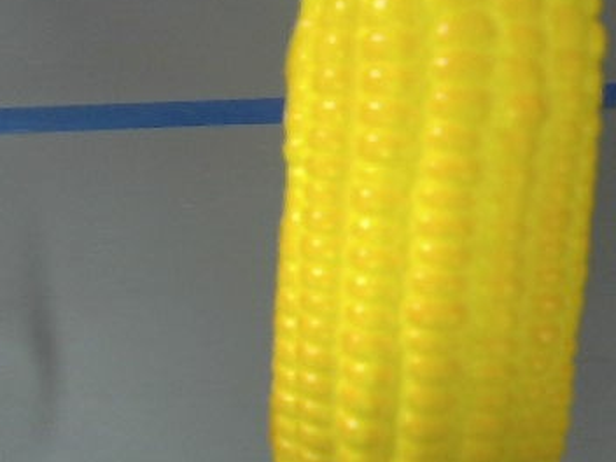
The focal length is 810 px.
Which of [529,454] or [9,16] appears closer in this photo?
[529,454]

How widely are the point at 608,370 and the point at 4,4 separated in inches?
10.78

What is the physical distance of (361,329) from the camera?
0.380ft

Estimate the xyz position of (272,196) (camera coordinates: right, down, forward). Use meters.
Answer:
(-0.014, -0.013, 0.317)

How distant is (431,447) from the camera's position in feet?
0.376

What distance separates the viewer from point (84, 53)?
0.317 metres

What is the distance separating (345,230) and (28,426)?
0.247 m

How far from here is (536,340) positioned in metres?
0.116

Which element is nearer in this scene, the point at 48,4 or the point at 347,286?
the point at 347,286

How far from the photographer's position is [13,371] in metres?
0.321

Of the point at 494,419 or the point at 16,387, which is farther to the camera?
the point at 16,387

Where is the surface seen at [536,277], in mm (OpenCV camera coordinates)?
(32, 7, 115)

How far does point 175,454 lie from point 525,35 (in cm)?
25.2

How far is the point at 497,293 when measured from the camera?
0.369 feet

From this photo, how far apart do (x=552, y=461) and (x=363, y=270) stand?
42mm

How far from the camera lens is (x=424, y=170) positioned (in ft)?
0.364

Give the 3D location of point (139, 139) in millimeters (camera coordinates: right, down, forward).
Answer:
(-65, -36, 317)

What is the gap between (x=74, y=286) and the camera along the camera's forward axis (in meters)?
0.319

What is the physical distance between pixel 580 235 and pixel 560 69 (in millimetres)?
25

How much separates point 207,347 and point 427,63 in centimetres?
22.6

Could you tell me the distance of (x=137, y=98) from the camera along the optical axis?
317mm
